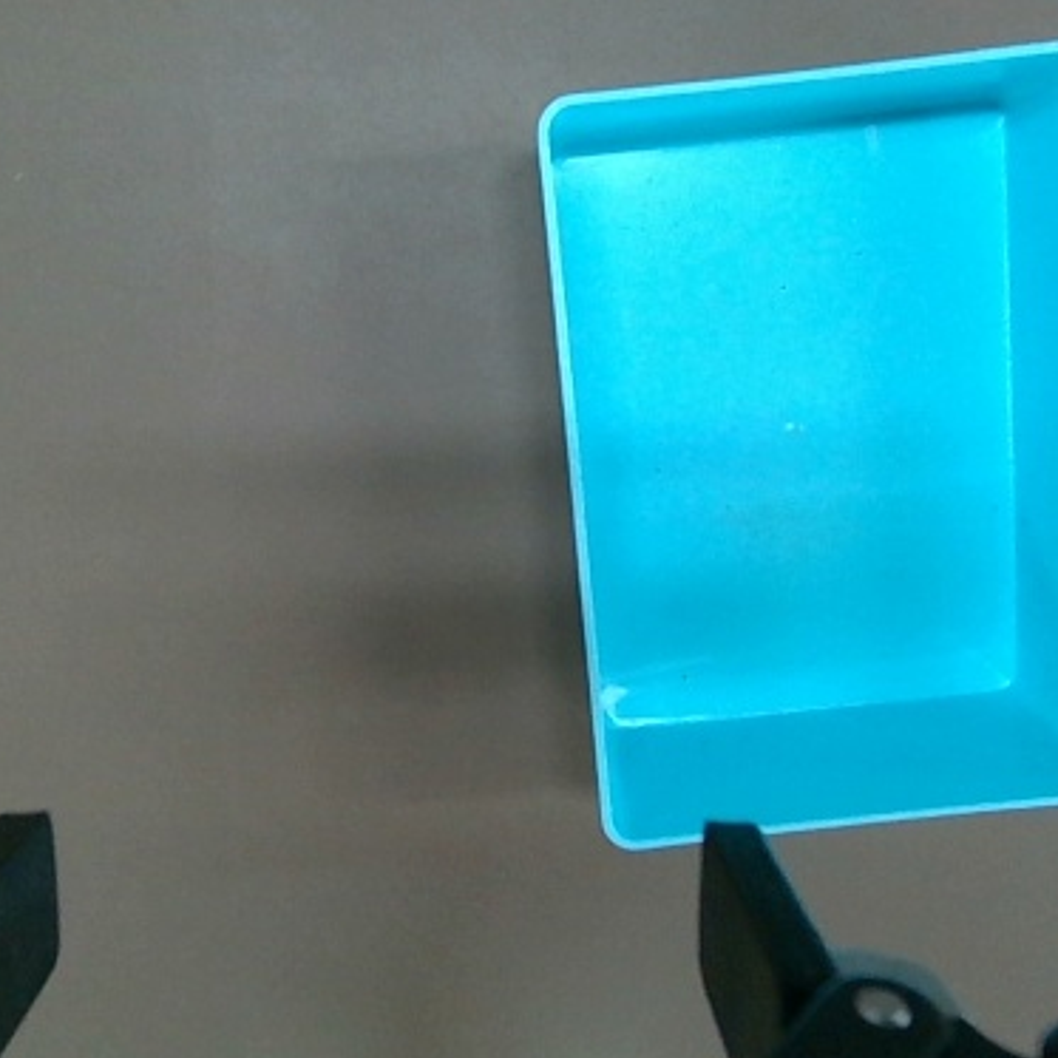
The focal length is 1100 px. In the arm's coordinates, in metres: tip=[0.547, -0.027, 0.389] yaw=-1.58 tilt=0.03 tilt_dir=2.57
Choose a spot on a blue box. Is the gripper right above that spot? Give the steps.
Blue box: pixel (855, 290)
Spot straight below the gripper: (444, 458)
Offset right in the image: about 0.201 m
Offset up in the image: about 0.081 m
Image right, in the arm's axes = (cos(yaw), sin(yaw)) = (cos(-1.58), sin(-1.58)) = (-0.009, -1.000)
Image up, in the arm's axes = (-sin(yaw), cos(yaw)) = (1.000, -0.009)
Move = offset right * image right + offset up * image up = 0.201 * (-0.009, -1.000) + 0.081 * (1.000, -0.009) = (0.079, -0.202) m
Goal = tip + move = (0.547, -0.027) + (0.079, -0.202) = (0.626, -0.229) m
Length of the move = sqrt(0.079^2 + (-0.202)^2) = 0.217 m
Lined up (within 0.02 m)? 0.217 >= 0.02, so no
